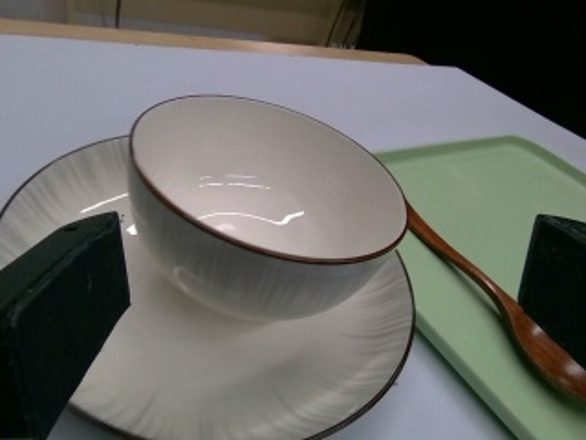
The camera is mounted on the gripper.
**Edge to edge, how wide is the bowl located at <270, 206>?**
About 109 millimeters

